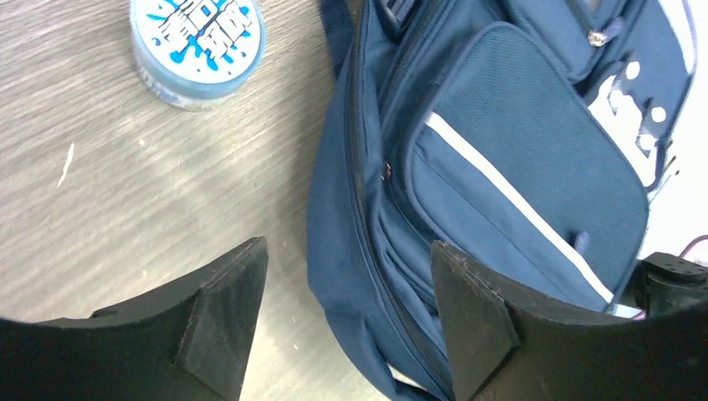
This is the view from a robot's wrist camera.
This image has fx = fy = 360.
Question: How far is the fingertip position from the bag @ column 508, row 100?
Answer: 6.7in

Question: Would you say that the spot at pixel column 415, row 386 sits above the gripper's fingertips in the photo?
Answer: no

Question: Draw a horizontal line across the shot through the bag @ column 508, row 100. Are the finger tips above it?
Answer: no

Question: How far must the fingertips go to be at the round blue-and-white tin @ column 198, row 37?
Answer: 5.1in

